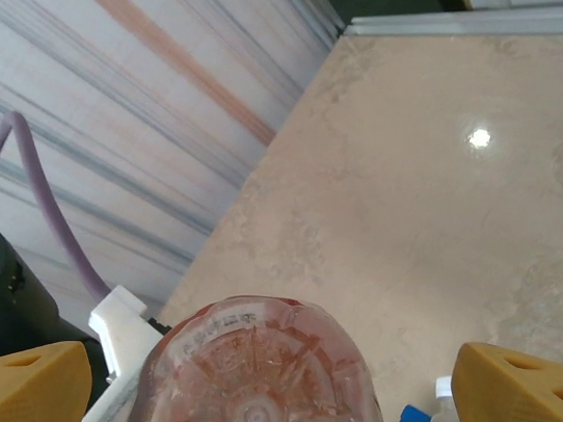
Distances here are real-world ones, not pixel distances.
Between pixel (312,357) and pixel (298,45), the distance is 80.3 cm.
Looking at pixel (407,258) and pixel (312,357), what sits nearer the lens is pixel (312,357).
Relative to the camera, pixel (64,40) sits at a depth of 58.6 cm.
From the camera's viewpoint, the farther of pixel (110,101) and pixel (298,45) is pixel (298,45).
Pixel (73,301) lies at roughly 71.8 cm from the camera.
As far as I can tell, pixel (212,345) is 9.0 cm from the camera.
